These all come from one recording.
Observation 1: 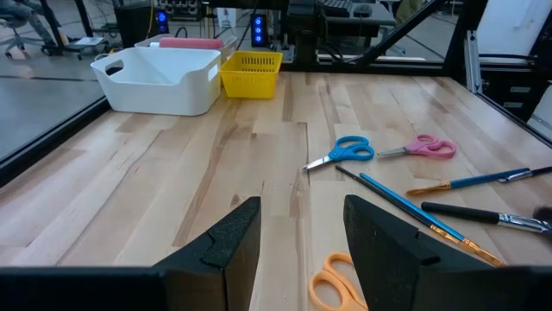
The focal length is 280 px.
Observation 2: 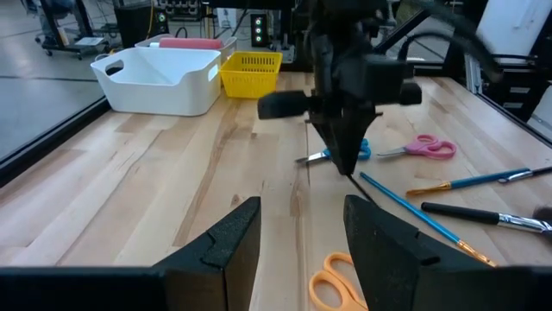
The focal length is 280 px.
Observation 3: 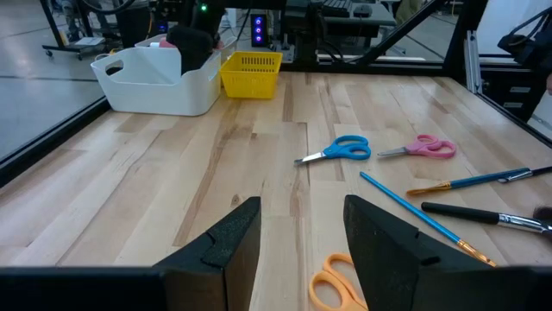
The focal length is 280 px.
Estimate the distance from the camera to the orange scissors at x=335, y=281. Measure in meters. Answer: Approx. 0.23 m
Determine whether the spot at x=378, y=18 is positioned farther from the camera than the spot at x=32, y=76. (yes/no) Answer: No
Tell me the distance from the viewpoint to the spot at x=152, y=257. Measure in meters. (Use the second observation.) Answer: Approx. 0.25 m
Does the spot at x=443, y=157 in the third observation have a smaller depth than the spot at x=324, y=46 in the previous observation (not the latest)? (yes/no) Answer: No
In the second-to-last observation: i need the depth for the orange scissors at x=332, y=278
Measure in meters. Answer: Approx. 0.23 m
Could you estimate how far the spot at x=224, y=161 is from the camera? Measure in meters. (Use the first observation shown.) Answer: Approx. 0.38 m
